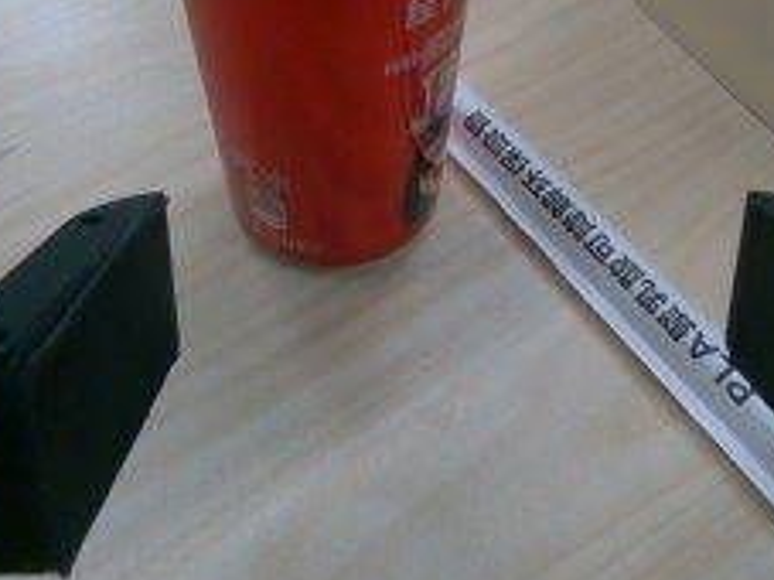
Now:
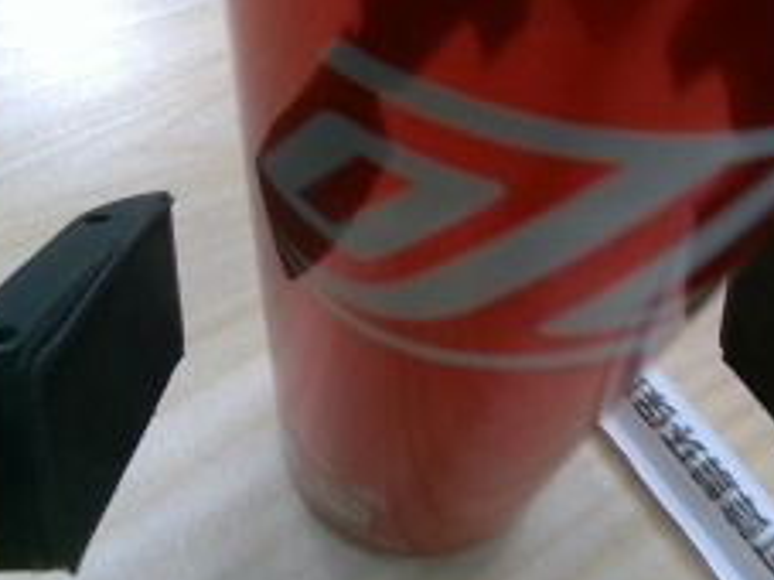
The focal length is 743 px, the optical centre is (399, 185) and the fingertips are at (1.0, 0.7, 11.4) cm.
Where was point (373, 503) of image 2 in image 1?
[285, 191]
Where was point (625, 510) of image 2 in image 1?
[497, 239]
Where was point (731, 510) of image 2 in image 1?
[569, 221]
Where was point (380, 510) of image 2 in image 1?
[291, 199]
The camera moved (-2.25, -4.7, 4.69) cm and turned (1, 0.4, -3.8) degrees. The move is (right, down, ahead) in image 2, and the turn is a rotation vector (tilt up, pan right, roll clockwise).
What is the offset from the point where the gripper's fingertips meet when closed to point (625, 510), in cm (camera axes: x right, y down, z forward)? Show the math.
Same point in image 1: (497, 239)
Lens distortion: small
Without the rotation = (497, 239) rotated by (-1, -0.4, 3.8) degrees = (488, 258)
Disparity in y = 258 - 510 = -252 px
Pixels from centre = 258 - 185 = 73 px
Depth = (focal length * move down - pixels from centre * move ahead) / disparity = (743 * (-4.7) - 73 * 4.69) / (-252) = (-3492.1 - 342.37) / (-252) = -3834.47 / (-252) = 15.2 cm
Right of the camera = (x - centre x) * depth / focal length = (625 - 399) * 15.2 / 743 = 4.6 cm
Down from the camera = (y - centre y) * depth / focal length = (510 - 185) * 15.2 / 743 = 6.6 cm
Offset = (right, down, depth) - fingertips = (4.6, 6.6, 15.2) - (1.0, 0.7, 11.4) = (3.6, 5.9, 3.8) cm
If I closed now, would that point be between the fingertips? no
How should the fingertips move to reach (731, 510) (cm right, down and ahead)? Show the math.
Same point in image 1: (569, 221)
Lens distortion: small
Without the rotation = (569, 221) rotated by (-1, -0.4, 3.8) degrees = (561, 245)
Disparity in y = 245 - 510 = -265 px
Pixels from centre = 245 - 185 = 60 px
Depth = (focal length * move down - pixels from centre * move ahead) / disparity = (743 * (-4.7) - 60 * 4.69) / (-265) = (-3492.1 - 281.4) / (-265) = -3773.5 / (-265) = 14.2 cm
Right of the camera = (x - centre x) * depth / focal length = (731 - 399) * 14.2 / 743 = 6.3 cm
Down from the camera = (y - centre y) * depth / focal length = (510 - 185) * 14.2 / 743 = 6.2 cm
Offset = (right, down, depth) - fingertips = (6.3, 6.2, 14.2) - (1.0, 0.7, 11.4) = (5.3, 5.5, 2.8) cm
If I closed now, would that point be between the fingertips? no
